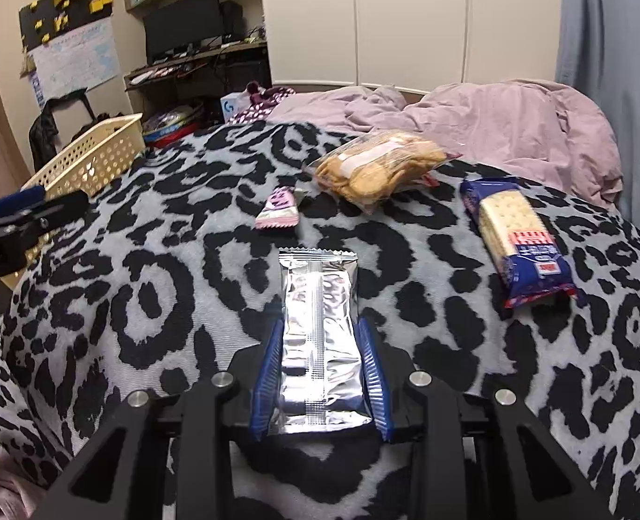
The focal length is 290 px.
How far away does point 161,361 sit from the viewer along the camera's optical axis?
0.128 metres

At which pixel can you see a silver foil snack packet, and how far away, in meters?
(319, 340), 0.109 meters

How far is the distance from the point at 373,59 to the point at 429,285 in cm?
119.9

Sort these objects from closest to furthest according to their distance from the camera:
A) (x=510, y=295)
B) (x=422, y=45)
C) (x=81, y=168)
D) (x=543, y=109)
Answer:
1. (x=510, y=295)
2. (x=81, y=168)
3. (x=543, y=109)
4. (x=422, y=45)

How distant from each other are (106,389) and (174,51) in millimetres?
2464

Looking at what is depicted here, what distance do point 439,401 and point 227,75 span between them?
1.697 m

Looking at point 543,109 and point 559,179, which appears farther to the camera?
point 543,109

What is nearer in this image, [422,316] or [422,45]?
[422,316]

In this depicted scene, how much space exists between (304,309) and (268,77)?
1.488 m

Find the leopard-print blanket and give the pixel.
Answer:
[159,307]

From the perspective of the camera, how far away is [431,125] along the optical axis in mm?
644

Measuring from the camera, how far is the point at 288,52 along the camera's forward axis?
1.086m

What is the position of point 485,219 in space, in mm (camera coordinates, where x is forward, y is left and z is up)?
(170, -112, 27)

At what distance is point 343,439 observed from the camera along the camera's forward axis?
0.334 feet

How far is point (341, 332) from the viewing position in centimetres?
11.1

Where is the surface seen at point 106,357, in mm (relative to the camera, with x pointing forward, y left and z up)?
(127, 125, -58)

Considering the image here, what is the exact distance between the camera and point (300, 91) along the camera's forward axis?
47.96 inches

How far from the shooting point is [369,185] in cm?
18.2

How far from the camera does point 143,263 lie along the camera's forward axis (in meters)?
0.177
